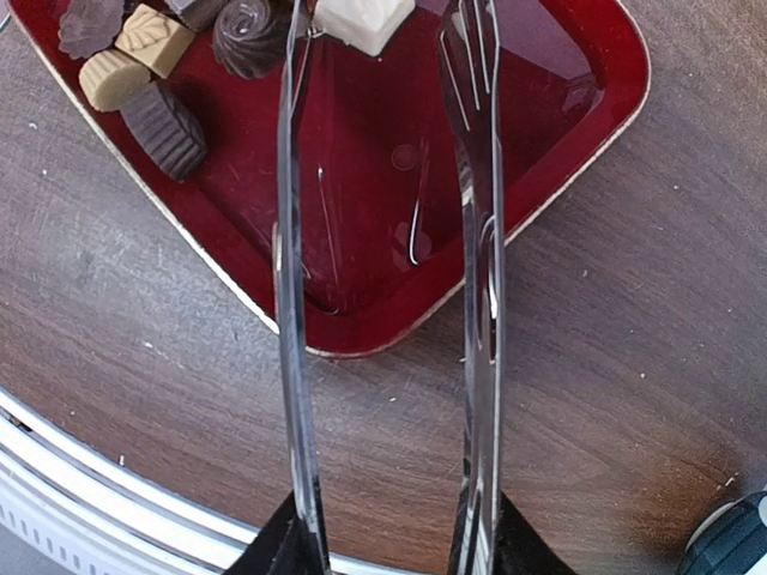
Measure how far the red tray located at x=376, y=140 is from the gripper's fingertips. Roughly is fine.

About 0.11 meters

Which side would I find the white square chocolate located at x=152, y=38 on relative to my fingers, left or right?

Left

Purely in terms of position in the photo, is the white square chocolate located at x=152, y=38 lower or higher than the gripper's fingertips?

Higher

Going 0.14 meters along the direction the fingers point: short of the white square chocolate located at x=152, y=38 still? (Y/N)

N

